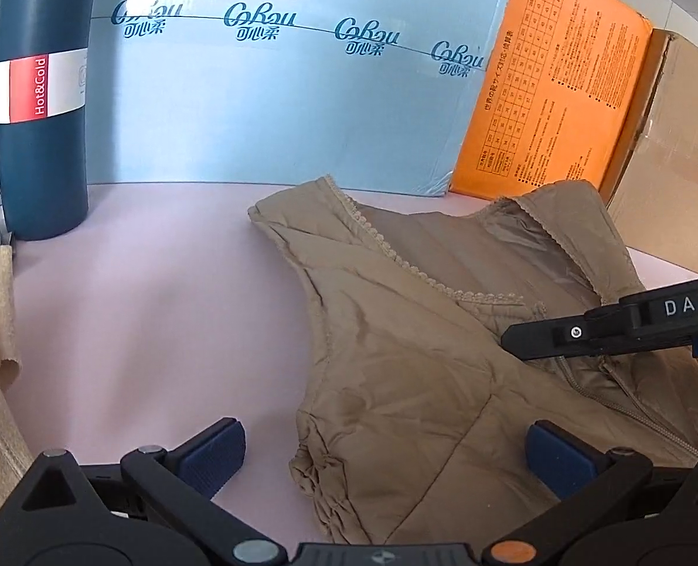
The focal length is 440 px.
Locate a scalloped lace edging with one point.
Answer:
(390, 252)

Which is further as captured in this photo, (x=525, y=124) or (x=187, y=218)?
(x=525, y=124)

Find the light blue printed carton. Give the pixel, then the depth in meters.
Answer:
(278, 85), 0.327 meters

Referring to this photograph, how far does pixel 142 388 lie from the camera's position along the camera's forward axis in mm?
165

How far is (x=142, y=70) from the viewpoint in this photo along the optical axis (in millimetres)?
284

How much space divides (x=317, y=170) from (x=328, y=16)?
5.41 inches

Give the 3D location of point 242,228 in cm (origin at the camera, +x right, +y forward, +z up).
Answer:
(-7.4, 30.0, 3.8)

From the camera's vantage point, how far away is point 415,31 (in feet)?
1.086

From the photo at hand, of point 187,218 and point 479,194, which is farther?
point 479,194

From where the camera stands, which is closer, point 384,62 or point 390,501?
point 390,501

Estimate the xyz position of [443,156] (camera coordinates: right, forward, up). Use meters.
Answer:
(0.090, 0.413, 0.125)

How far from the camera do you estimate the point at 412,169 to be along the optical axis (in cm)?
41.2

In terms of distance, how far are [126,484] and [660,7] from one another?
18.069ft

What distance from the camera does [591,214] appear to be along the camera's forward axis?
315 millimetres

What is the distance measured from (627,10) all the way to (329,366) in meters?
0.515

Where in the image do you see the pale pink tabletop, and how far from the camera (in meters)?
(149, 313), 0.205 meters

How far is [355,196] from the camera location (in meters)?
0.395

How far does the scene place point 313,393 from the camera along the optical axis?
0.551 feet

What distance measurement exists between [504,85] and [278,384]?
1.281 ft

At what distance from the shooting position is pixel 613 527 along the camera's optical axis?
0.181 feet
